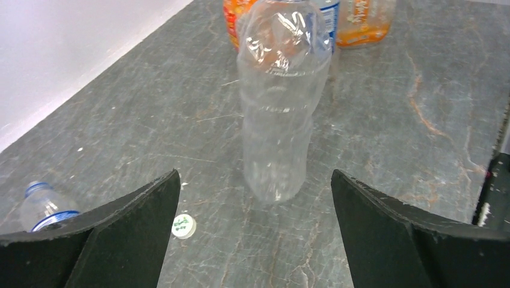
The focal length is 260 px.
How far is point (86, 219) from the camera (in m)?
0.08
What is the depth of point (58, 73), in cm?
53.6
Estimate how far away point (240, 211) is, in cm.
34.0
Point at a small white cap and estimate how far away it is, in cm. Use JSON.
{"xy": [184, 224], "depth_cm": 33.0}
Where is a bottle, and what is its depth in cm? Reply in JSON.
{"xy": [47, 208], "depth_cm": 33.6}
